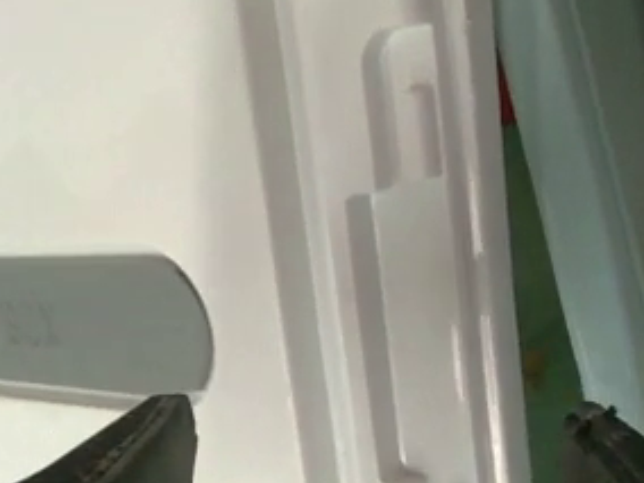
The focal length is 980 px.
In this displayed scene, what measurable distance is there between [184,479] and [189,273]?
2.60 inches

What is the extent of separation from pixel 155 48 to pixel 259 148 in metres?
0.033

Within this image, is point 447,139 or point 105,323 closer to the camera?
point 447,139

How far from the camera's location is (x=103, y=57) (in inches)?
8.27

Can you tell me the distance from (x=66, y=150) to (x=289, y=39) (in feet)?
0.214

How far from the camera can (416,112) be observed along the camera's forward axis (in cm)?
16.5

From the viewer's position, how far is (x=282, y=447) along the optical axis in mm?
196

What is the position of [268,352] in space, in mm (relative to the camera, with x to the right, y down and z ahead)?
(-10, 22, 194)

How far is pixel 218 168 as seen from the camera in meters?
0.194

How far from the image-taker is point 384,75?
6.64 inches

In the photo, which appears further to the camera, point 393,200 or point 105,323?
point 105,323

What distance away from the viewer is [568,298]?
0.171m

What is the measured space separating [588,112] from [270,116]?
58 mm

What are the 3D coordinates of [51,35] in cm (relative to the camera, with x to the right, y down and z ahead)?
(-5.8, -4.4, 21.8)

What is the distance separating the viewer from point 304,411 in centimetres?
19.2

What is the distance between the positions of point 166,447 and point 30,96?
118mm

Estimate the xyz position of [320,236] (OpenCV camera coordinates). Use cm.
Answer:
(0.0, -0.1, 18.4)

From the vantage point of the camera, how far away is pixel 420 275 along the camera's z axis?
170 millimetres

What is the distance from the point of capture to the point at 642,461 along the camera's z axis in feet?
0.355

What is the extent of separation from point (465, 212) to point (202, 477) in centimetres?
8.9
